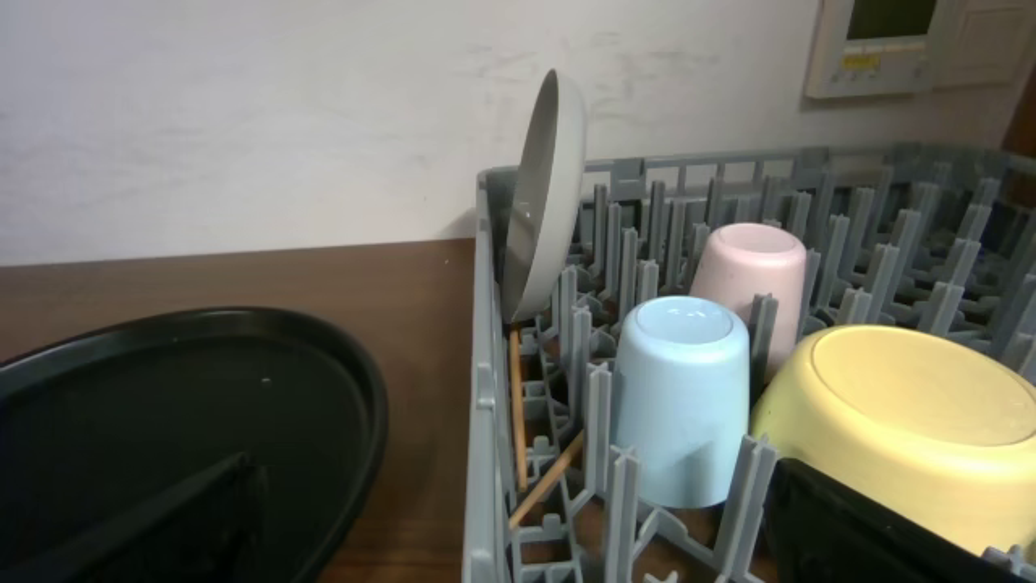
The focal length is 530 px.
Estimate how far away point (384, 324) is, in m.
0.465
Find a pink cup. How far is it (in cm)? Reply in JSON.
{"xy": [753, 256], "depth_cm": 30.9}
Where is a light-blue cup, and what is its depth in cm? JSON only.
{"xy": [682, 361], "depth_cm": 22.7}
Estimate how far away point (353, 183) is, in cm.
62.4
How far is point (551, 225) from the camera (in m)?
0.307
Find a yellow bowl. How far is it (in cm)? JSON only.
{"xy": [897, 410], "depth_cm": 20.7}
